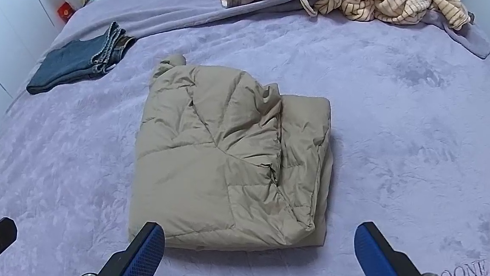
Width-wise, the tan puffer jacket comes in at 12 inches.
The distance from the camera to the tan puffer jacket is 13 inches.
